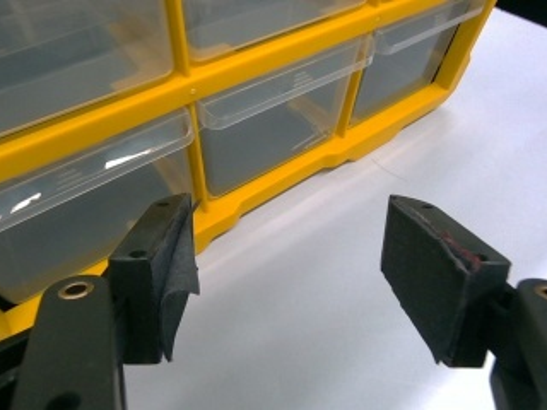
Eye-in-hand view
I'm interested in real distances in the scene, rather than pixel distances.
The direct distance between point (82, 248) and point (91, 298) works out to 14.6 centimetres.
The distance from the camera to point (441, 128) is 33.9 centimetres.
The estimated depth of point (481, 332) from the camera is 7.5 centimetres.
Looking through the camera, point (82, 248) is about 19.2 centimetres away.
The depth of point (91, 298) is 6.4 centimetres.
